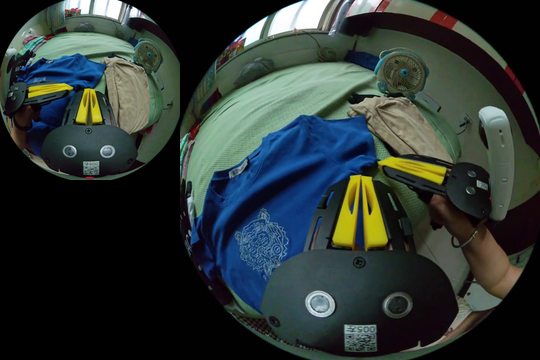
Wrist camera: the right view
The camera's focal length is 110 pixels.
the shirt seen at 292,168 or the folded beige garment seen at 401,127 farther away:
the folded beige garment
depth reading for pixel 396,126:
0.263 m
pixel 272,187-pixel 381,229 closer to camera:
pixel 381,229
pixel 286,206 distance to camera:
0.160 m
